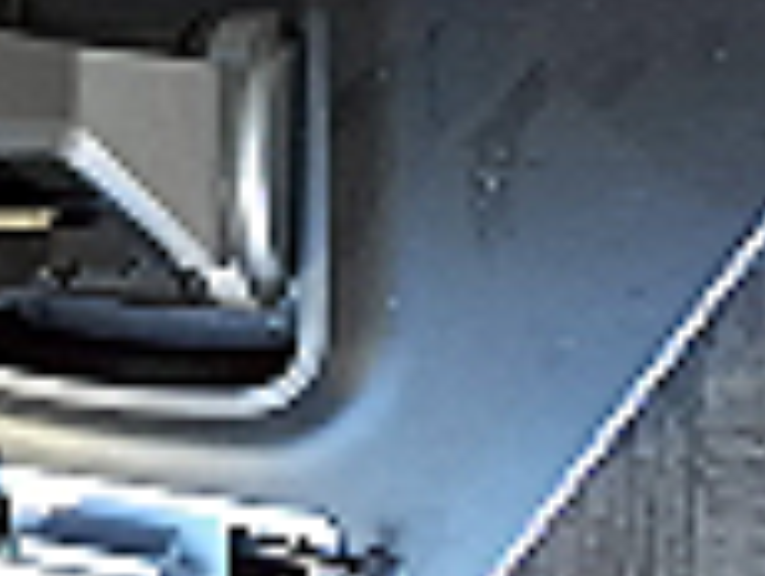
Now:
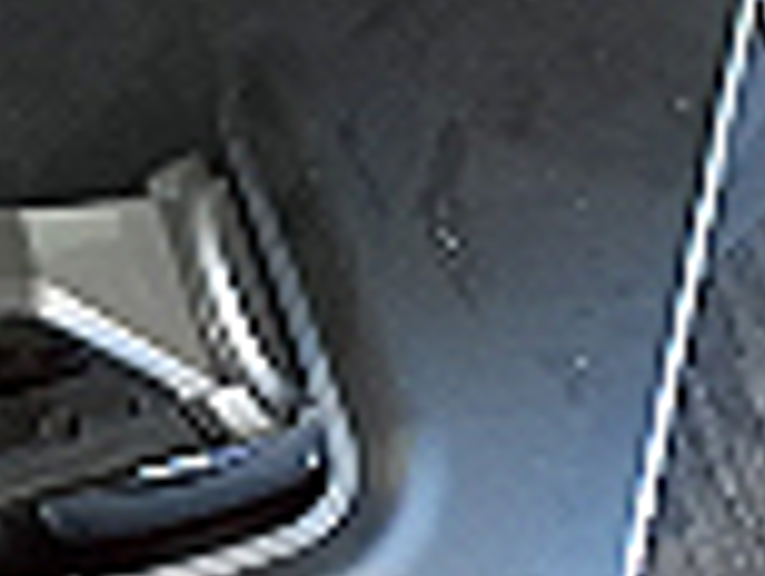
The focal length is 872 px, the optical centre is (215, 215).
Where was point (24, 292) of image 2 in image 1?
[58, 137]
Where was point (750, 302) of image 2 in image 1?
[740, 304]
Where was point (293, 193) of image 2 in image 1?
[355, 83]
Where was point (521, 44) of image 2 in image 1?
[648, 8]
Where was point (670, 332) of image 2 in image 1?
[660, 351]
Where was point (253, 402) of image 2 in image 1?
[243, 282]
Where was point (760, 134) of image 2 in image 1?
out of view
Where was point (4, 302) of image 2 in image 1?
[36, 144]
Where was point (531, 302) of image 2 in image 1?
[545, 271]
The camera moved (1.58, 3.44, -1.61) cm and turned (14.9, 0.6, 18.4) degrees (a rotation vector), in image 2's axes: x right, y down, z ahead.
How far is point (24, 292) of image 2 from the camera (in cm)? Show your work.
Match in image 1: (58, 137)
Lens distortion: small
Without the rotation = (58, 137) rotated by (-14.9, -0.6, -18.4) degrees = (66, 418)
Parallax in y = 418 - 292 = 126 px
Pixels from centre = 418 - 215 = 203 px
Depth = (focal length * move down - pixels from centre * move ahead) / parallax = (872 * 3.44 - 203 * (-1.61)) / 126 = (2999.68 - (-326.83)) / 126 = 3326.51 / 126 = 26.4 cm
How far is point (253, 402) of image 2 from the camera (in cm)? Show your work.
Match in image 1: (243, 282)
Lens distortion: small
Without the rotation = (243, 282) rotated by (-14.9, -0.6, -18.4) degrees = (294, 504)
Parallax in y = 504 - 402 = 102 px
Pixels from centre = 504 - 215 = 289 px
Depth = (focal length * move down - pixels from centre * move ahead) / parallax = (872 * 3.44 - 289 * (-1.61)) / 102 = (2999.68 - (-465.29)) / 102 = 3464.97 / 102 = 34.0 cm
